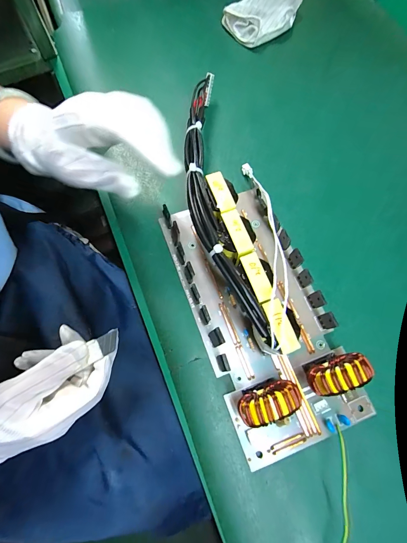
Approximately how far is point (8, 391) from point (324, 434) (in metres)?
0.274

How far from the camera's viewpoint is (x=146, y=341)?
0.412m

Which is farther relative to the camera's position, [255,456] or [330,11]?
[330,11]

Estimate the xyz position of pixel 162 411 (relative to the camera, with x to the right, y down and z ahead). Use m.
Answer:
(-0.046, 0.158, 0.314)

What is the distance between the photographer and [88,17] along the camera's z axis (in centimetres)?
43.9

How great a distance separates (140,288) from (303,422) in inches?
8.00

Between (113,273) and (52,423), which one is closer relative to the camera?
(52,423)

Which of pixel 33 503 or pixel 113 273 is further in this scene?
pixel 113 273

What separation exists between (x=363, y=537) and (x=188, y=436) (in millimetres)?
175

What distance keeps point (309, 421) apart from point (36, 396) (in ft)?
0.788

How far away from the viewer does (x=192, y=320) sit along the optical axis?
28.7cm

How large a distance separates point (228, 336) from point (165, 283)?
8.6cm

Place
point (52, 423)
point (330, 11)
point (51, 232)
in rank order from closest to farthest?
1. point (52, 423)
2. point (51, 232)
3. point (330, 11)

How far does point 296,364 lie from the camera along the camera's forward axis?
273mm

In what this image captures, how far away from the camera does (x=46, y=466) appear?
0.902 ft

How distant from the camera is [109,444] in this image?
0.868ft

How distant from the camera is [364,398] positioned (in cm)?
26.5

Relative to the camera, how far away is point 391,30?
430mm

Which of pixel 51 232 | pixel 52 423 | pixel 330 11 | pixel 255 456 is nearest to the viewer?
pixel 52 423

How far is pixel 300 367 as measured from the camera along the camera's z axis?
0.272 m

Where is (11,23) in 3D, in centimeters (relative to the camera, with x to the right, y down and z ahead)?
(-31.9, -41.1, 46.2)

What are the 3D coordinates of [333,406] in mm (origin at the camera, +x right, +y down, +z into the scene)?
(122, 126, 261)

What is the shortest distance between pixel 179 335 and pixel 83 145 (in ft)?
0.632
